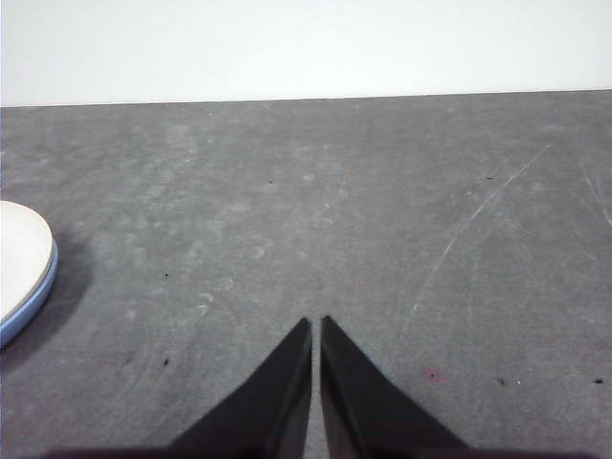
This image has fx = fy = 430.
The distance from the camera to the white plate located at (19, 257) is 12.9 inches.
The point at (578, 33) is at a depth of 24.5 inches.
Taking depth into account, the blue plate located at (29, 306) and the white plate located at (19, 257) are 2.8 inches apart.
In camera coordinates, the blue plate located at (29, 306) has a depth of 10.9 inches.
